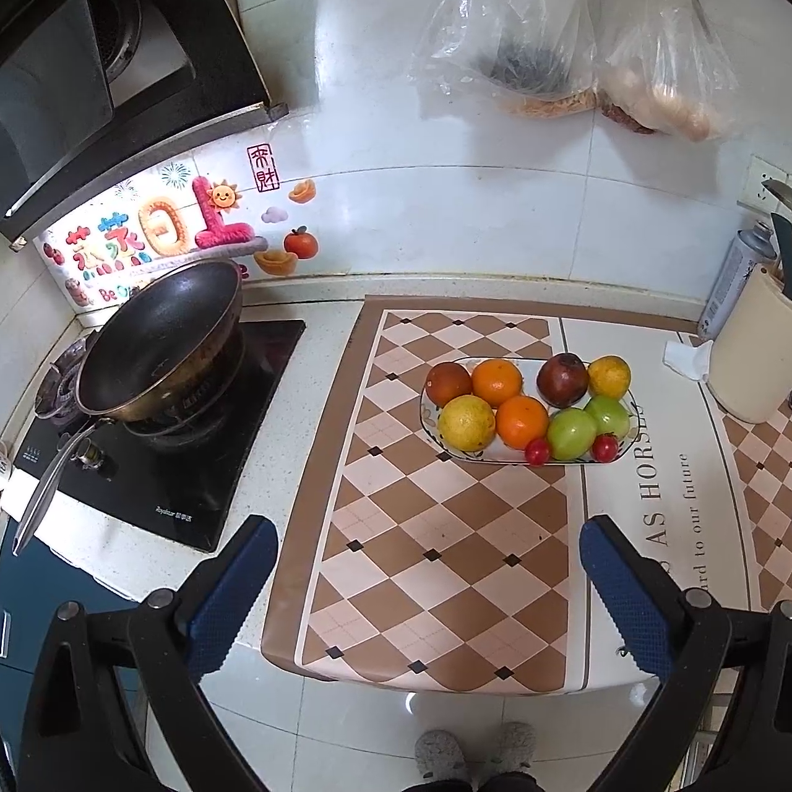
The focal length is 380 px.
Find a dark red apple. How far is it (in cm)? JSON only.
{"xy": [563, 380], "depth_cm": 42.8}
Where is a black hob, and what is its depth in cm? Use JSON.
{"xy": [167, 491], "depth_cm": 42.5}
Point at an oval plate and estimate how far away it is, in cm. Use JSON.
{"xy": [497, 452], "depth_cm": 42.9}
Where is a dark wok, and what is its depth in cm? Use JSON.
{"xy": [146, 357], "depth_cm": 50.0}
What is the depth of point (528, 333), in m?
0.565
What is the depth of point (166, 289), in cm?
51.4
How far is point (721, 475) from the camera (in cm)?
39.0
